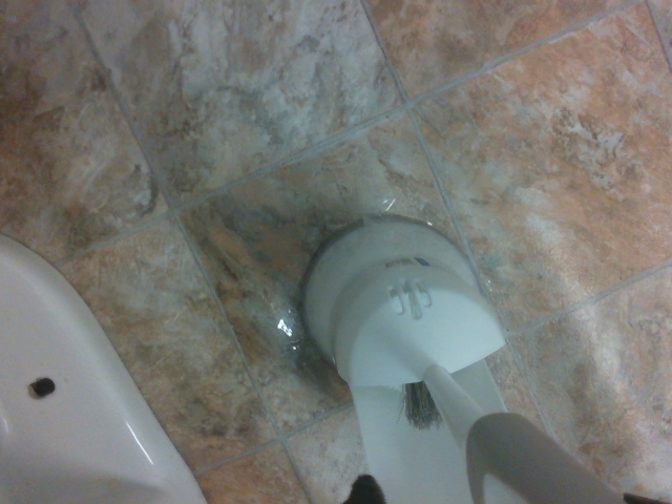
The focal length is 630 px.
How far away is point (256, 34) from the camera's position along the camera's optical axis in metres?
0.485

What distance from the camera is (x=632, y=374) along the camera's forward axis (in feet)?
1.711

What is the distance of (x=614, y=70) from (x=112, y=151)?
391 mm

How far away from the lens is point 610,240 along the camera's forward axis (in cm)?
50.9

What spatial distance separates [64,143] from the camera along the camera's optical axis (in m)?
0.488

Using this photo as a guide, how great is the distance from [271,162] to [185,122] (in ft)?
0.236

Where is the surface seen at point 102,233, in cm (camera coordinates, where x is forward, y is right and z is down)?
(49.7, -18.2, -0.8)

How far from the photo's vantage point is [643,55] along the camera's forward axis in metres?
0.495

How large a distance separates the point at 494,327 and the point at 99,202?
0.318 m

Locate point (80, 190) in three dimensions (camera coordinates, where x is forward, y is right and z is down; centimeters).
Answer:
(49.2, -19.7, -4.1)

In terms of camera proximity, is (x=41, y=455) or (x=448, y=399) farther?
(x=41, y=455)

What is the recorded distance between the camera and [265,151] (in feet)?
1.624

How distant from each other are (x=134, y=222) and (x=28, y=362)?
13.2cm

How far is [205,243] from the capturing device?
50.2 cm

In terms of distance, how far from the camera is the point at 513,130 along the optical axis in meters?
0.497

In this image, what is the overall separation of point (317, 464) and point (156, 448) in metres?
0.128

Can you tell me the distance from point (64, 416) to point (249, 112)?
0.893 ft

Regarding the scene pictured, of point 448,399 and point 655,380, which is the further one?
point 655,380

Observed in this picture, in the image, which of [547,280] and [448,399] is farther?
[547,280]

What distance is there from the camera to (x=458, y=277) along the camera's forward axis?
364 millimetres

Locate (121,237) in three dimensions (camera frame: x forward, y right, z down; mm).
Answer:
(498, -168, -5)
